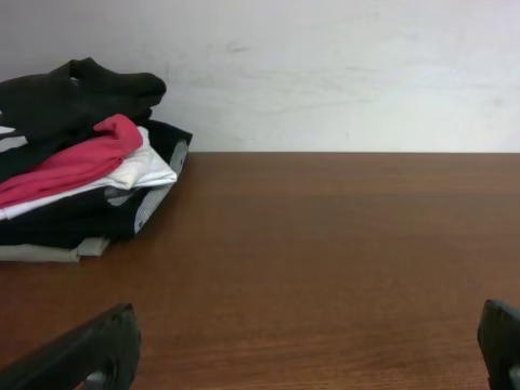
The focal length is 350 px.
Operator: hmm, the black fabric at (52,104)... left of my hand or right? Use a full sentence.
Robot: With respect to the fingers, the black fabric at (52,104) is located on the left.
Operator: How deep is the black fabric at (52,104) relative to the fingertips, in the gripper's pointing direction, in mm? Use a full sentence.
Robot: Moving straight along its axis, the tool tip reaches the level of the black fabric at (52,104) after 310 mm.
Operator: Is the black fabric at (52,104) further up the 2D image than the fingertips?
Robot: Yes.
